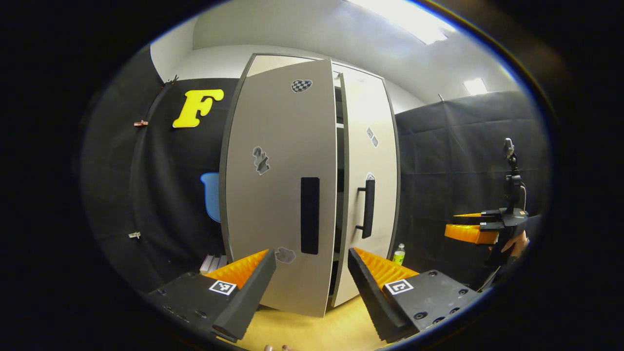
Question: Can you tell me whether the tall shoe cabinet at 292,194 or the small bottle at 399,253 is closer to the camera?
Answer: The closer one is the tall shoe cabinet.

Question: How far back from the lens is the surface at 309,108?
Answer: Roughly 30.7 cm.

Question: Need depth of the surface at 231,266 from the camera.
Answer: Estimated at 8.9 cm.

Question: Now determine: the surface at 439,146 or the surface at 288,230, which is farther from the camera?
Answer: The farther one is the surface at 439,146.

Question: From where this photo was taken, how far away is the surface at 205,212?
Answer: Depth: 74.2 cm.

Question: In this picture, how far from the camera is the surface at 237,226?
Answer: Roughly 34.3 cm.

